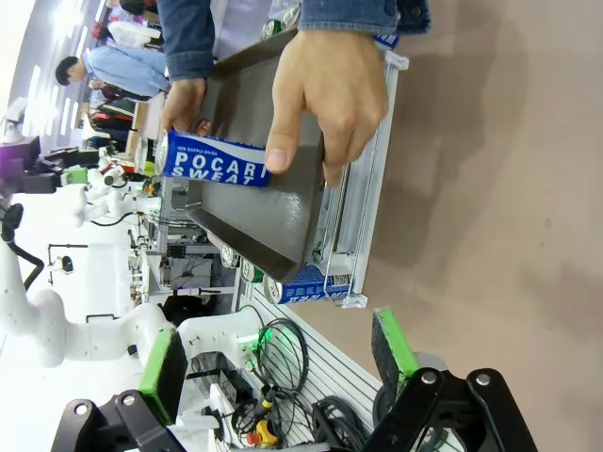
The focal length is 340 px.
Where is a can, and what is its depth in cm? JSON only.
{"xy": [306, 287], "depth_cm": 46.4}
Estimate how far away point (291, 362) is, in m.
0.94
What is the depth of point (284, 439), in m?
0.94
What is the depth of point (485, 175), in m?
0.36
